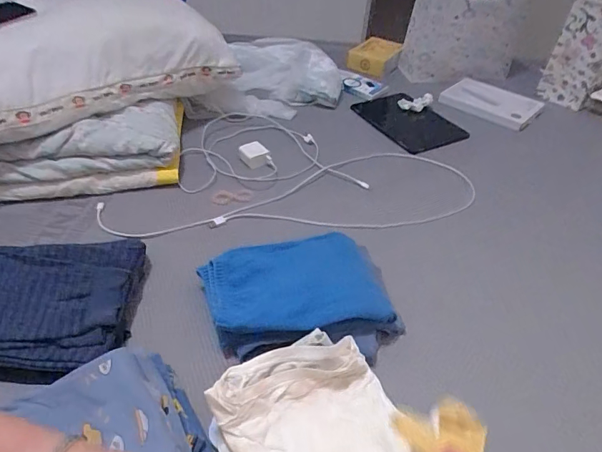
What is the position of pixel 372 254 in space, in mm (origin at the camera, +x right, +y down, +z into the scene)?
(129, 51, 783)

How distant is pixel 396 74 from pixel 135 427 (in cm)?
111.6

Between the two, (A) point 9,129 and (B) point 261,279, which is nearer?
(B) point 261,279

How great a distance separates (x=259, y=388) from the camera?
47.2 centimetres

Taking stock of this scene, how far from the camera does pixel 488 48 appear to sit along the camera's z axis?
3.727 ft

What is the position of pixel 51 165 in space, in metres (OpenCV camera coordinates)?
(-0.468, -0.113, 0.763)

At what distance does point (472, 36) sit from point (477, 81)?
0.398 feet

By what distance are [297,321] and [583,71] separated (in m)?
1.071

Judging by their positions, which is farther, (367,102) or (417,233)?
(367,102)

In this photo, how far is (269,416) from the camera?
471mm

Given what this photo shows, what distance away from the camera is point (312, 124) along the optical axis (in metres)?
1.119

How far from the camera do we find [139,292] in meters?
0.585

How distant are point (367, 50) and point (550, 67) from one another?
491 mm

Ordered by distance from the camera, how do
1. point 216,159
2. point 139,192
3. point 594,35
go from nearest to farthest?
point 139,192 < point 216,159 < point 594,35

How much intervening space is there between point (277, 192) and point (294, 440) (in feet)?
1.587

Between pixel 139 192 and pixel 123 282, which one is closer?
pixel 123 282

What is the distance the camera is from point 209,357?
2.487 feet

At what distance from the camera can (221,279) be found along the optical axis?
0.609 m

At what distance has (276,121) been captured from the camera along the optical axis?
102.2 centimetres

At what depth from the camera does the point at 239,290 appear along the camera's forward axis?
59.1 cm

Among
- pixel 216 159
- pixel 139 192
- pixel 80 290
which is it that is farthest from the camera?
pixel 216 159

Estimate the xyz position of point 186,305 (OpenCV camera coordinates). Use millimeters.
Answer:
(-212, 146, 778)

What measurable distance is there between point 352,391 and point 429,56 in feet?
3.228
